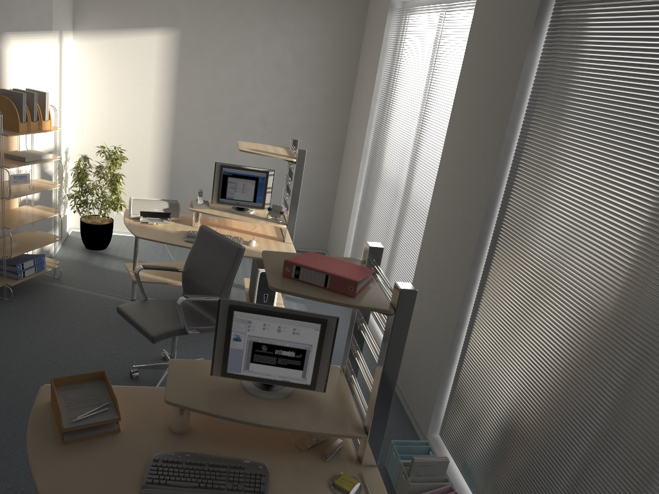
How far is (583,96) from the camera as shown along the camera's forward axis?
266 centimetres

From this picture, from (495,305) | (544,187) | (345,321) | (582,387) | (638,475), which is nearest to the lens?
(638,475)

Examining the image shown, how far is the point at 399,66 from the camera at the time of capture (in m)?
5.61

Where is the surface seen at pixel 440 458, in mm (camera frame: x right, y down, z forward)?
(630, 1203, 3237)

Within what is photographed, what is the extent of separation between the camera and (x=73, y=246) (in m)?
6.05

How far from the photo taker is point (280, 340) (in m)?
2.46

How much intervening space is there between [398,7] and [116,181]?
3.34m

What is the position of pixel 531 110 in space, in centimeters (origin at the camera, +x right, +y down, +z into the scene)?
(109, -74, 308)

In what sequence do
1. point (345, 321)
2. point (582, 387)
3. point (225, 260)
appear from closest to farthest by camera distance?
point (582, 387) < point (225, 260) < point (345, 321)

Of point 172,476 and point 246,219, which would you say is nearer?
point 172,476

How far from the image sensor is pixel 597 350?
7.97 ft

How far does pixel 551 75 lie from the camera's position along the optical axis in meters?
2.92

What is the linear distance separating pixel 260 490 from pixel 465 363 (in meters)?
1.78

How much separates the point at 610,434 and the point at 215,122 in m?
5.17

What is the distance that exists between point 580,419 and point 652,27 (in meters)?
1.66

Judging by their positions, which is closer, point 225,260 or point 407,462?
point 407,462

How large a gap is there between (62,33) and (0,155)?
1676 mm

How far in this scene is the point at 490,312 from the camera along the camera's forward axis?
3308mm

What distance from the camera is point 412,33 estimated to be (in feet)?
17.5

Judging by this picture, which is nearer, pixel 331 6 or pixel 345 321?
pixel 345 321

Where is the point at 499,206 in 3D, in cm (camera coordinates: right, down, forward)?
(99, -24, 334)

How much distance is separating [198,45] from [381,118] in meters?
2.13

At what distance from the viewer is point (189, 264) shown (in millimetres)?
4088
